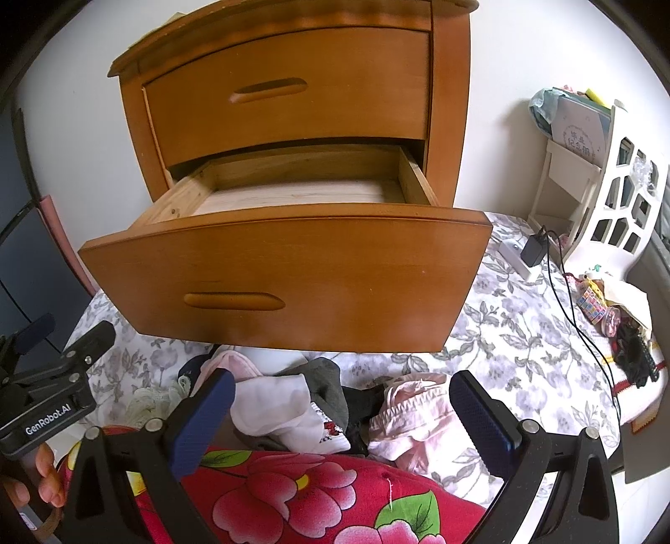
Estimate the depth separation of the underwear at (318, 402) relative to the red flowered blanket at (293, 498). Tell me briefly.
=> About 128 millimetres further away.
How far from the camera would you say the bed at (524, 335) is? Answer in a sentence.
=> It's 371 millimetres away.
Compute the depth difference, point (452, 358) minus point (431, 424). Tell me briefly.
=> 143 millimetres behind.
Depth-wise, which is further back, point (534, 255) or point (345, 350)? Answer in a sentence.
=> Point (534, 255) is the more distant one.
